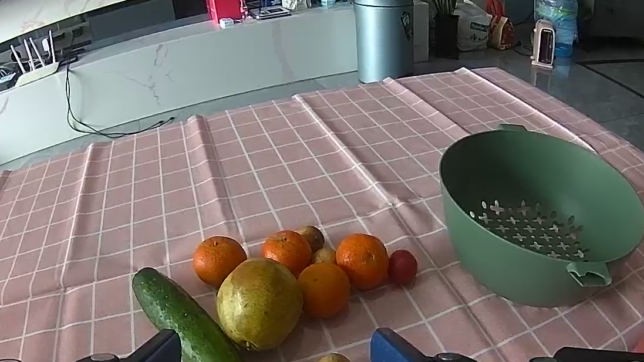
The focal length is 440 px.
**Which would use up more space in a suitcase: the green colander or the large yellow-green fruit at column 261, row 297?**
the green colander

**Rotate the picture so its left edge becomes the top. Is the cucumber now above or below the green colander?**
above

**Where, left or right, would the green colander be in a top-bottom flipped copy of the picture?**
right

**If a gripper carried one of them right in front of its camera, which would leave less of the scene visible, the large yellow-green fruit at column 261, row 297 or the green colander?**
the green colander

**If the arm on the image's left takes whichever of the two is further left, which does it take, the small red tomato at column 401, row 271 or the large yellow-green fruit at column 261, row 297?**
the large yellow-green fruit

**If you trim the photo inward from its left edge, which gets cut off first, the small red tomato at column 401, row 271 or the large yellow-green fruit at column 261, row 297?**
the large yellow-green fruit

